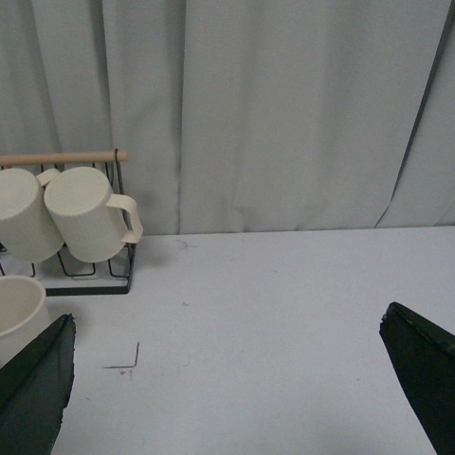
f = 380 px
Prompt: Please say distance from gripper finger tip until the small white mug seen at (x=8, y=199). Tell me briefly.
Response: Looks like 37.7 cm.

